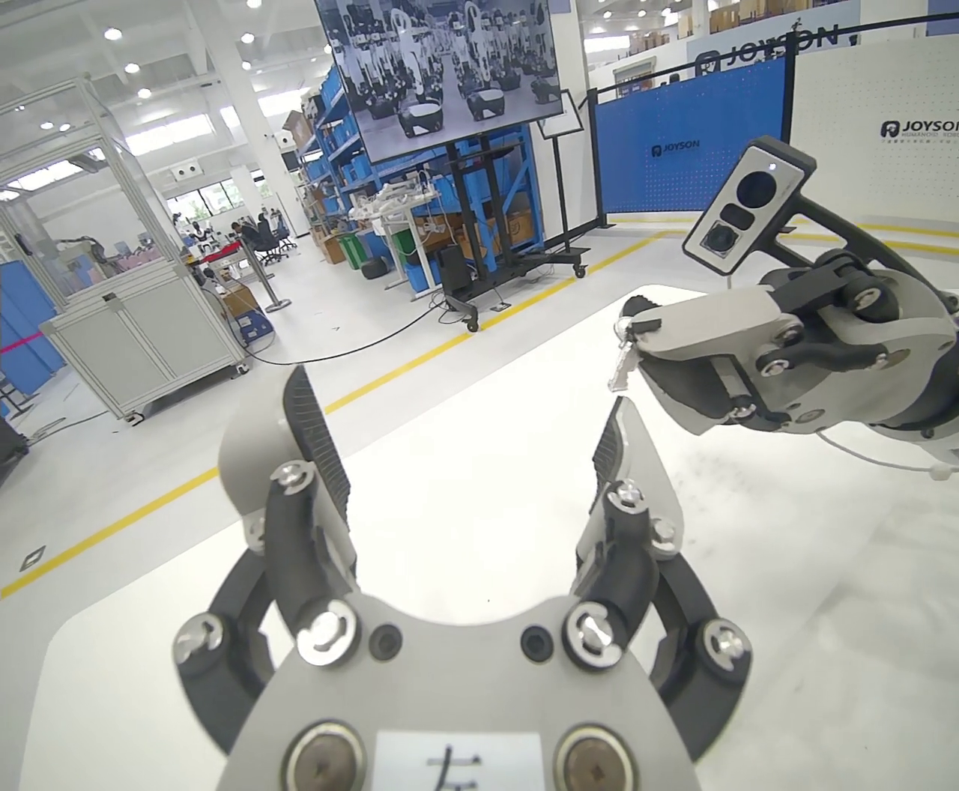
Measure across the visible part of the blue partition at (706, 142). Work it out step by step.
Physical size ≈ 131.7 cm
Edges: (600, 167), (781, 125)
Apparent size = √((781 - 600)² + (167 - 125)²) = 186 px
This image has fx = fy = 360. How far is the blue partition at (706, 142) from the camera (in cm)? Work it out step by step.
Depth = focal length · physical size / apparent size = 360 · 131.7 / 186 = 254.9 cm
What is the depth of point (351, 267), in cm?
526.7
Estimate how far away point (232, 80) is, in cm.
446.4
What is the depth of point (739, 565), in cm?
25.7
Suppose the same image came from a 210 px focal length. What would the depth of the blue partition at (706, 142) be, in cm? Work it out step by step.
Depth = focal length · physical size / apparent size = 210 · 131.7 / 186 = 148.7 cm
